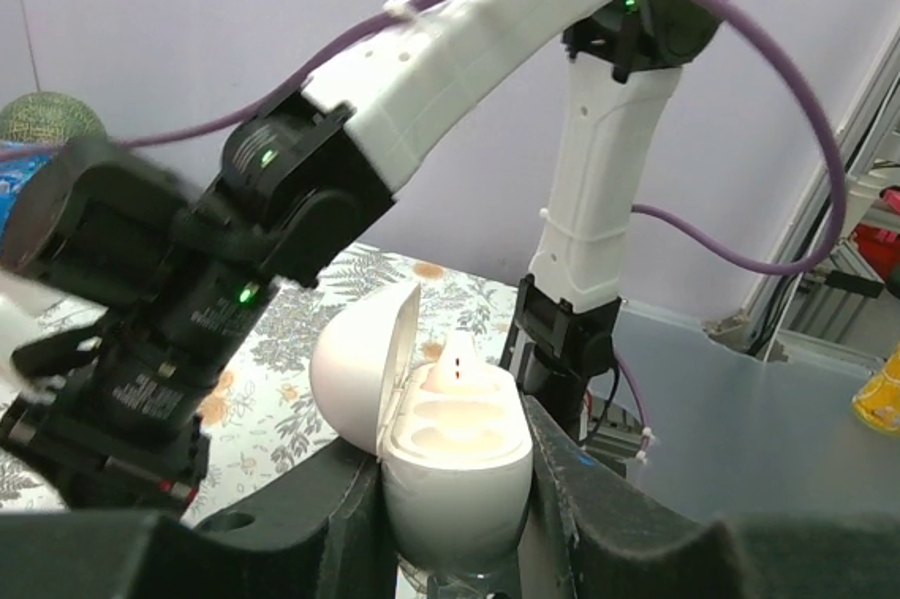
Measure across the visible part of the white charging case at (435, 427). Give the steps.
Physical span ≈ 5.0 cm
Endpoints: (362, 299), (508, 555)
Apparent span = √((508 - 362)² + (555 - 299)²) = 295 px
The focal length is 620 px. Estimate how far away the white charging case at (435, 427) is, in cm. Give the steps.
Distance = focal length × physical span / apparent span = 620 × 5.0 / 295 = 10.5 cm
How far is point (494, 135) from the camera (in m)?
0.776
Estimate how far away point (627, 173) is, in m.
0.445
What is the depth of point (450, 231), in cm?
85.4
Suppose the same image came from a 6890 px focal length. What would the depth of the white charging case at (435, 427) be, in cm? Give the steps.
Distance = focal length × physical span / apparent span = 6890 × 5.0 / 295 = 116.8 cm
